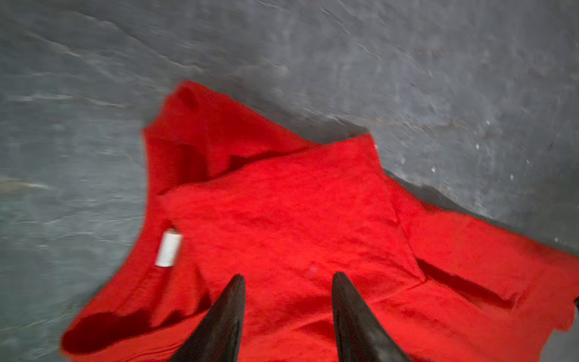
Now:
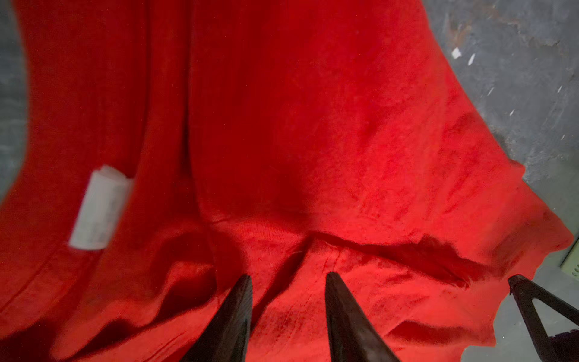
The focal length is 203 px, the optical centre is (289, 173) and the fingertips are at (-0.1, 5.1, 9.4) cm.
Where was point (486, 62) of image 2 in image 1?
[389, 146]
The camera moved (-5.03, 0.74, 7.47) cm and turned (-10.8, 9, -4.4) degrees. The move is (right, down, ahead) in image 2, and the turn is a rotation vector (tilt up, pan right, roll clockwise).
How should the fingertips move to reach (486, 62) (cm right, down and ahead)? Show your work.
Match in image 1: (389, 146)
Lens distortion: small
Without the rotation = (389, 146) rotated by (10.8, -9, 4.4) degrees = (358, 115)
Parallax in x = 358 − 486 = -128 px
Pixels from centre = 358 − 289 = 69 px
Depth = (focal length × move right − pixels from centre × move ahead) / parallax = (203 × (-5.03) − 69 × 7.47) / (-128) = (-1021.09 − 515.43) / (-128) = -1536.52 / (-128) = 12.0 cm
Right of the camera ≈ 11.7 cm
Down from the camera ≈ -6.1 cm
Offset = (right, down, depth) − fingertips = (11.7, -6.1, 12.0) − (-0.1, 5.1, 9.4) = (11.8, -11.2, 2.6) cm
Between the fingers? no
